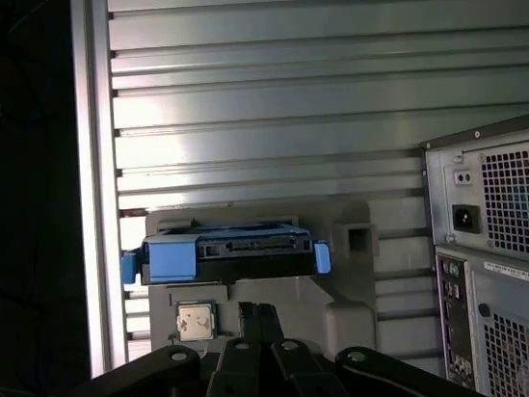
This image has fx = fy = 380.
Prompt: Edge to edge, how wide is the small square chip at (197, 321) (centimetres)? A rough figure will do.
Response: 4

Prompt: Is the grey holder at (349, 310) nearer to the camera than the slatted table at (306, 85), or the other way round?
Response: grey holder

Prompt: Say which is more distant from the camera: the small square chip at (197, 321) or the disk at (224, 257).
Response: small square chip

